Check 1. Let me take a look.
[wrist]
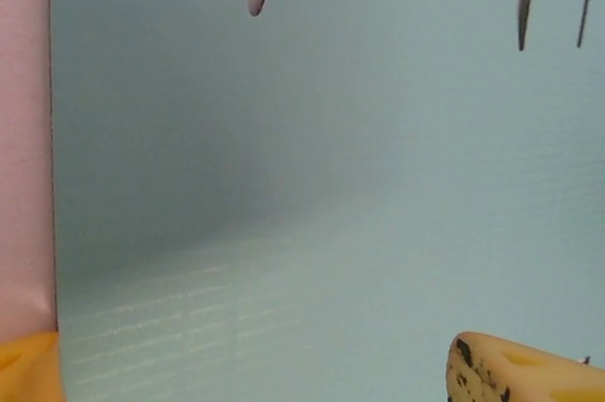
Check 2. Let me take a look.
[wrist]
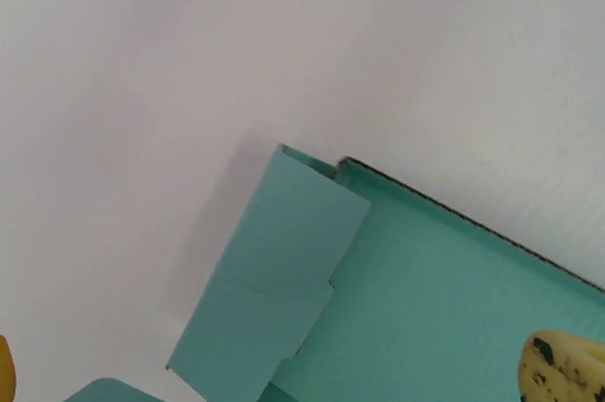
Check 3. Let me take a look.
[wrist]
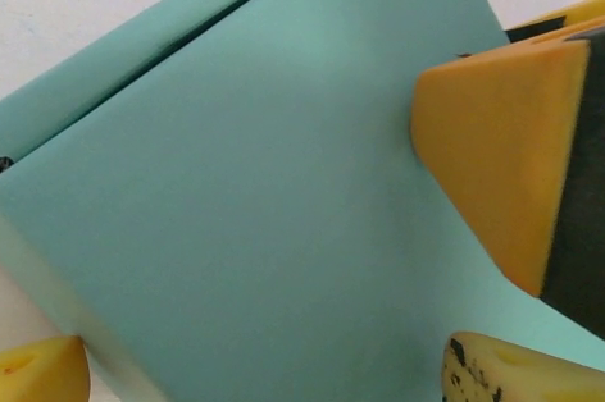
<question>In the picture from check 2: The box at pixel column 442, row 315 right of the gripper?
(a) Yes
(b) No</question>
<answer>a</answer>
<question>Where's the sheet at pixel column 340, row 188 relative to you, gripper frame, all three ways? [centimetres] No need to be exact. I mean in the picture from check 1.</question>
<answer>right by 2 centimetres, up by 1 centimetre, forward by 4 centimetres</answer>
